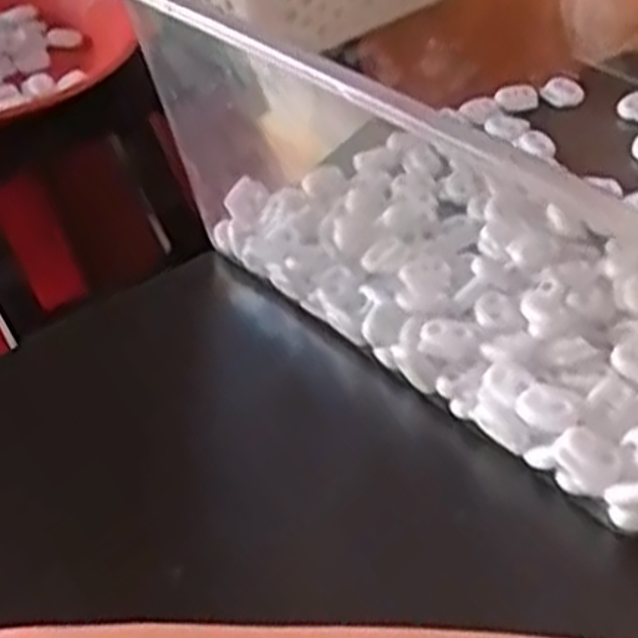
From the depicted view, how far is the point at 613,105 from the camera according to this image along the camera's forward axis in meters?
0.578

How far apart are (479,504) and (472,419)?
31 millimetres

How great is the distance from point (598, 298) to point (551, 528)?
10.0 centimetres

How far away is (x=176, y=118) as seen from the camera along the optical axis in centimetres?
46.2

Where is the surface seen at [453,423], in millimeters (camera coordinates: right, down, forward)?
(51, 40, 420)

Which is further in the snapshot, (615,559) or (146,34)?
(146,34)

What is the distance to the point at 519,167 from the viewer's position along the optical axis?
21.15 inches

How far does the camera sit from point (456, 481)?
40.9cm

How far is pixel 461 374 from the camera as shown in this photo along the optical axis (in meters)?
0.412

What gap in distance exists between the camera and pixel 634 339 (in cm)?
41.8

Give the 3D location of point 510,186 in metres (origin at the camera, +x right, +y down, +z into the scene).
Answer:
(0.092, -0.064, 0.523)

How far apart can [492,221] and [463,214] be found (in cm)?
2.5

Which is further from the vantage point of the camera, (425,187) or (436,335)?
(425,187)

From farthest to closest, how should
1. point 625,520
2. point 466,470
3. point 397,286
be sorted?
point 397,286 > point 466,470 > point 625,520

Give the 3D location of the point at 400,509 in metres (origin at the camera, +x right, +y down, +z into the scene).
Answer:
(0.030, 0.071, 0.411)

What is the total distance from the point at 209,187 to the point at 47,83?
20.7cm

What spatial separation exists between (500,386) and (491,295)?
0.059m

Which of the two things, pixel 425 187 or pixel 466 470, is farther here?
pixel 425 187

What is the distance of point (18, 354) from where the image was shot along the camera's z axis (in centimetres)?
46.7

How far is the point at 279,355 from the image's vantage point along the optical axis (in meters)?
0.472

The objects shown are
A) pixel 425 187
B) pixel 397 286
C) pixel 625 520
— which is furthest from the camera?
pixel 425 187

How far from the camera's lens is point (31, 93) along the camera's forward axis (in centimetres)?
63.3

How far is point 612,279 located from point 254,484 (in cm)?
16.9
